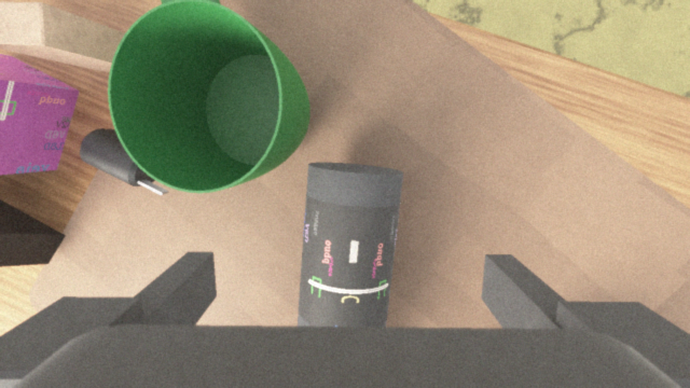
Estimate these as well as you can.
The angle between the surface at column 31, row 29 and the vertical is 90°.
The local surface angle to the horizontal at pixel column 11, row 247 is 90°.
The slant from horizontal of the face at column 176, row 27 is 88°.
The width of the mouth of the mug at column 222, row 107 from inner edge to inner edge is 7 cm.
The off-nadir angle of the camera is 13°.
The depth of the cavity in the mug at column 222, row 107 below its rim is 6 cm.
